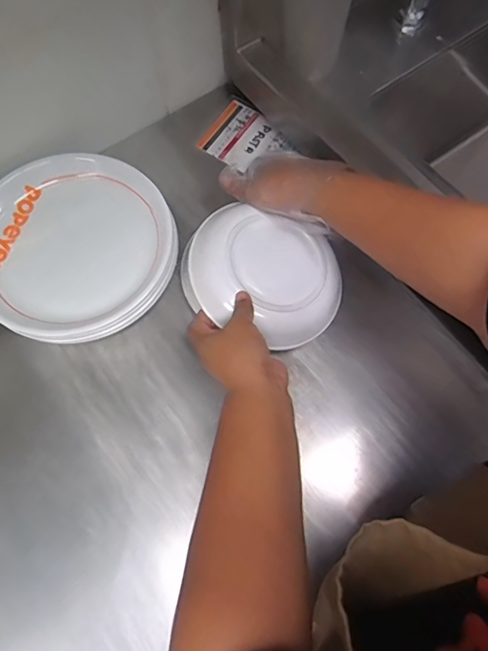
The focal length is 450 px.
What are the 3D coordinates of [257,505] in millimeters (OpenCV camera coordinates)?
(9, 119, 299)

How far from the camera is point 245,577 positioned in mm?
269

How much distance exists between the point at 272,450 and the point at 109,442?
222mm

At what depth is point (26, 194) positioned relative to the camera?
52.5cm

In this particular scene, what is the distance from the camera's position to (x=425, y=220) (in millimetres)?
357

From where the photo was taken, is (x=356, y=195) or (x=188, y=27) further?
(x=188, y=27)

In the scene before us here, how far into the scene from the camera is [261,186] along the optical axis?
0.46 meters

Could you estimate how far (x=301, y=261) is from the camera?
48.1 centimetres

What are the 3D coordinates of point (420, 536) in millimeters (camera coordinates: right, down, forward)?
(102, 122, 262)

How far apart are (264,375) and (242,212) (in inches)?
7.87

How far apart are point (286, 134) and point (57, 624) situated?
0.59m

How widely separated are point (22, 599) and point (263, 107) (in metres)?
0.61

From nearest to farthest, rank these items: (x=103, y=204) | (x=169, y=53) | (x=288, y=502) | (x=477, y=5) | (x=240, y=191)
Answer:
(x=288, y=502)
(x=240, y=191)
(x=169, y=53)
(x=103, y=204)
(x=477, y=5)

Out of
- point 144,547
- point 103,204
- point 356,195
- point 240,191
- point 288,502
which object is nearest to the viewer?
point 288,502

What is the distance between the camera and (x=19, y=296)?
0.57 metres

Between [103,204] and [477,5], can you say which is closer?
[103,204]

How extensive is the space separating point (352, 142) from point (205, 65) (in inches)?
9.49

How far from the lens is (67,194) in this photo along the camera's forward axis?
0.59 meters

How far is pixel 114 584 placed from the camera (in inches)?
17.00

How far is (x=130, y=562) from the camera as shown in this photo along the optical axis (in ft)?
1.44

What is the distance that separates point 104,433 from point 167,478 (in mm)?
85

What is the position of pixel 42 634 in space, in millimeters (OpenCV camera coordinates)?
(-187, 286, 418)

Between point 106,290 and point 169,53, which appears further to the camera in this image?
point 106,290
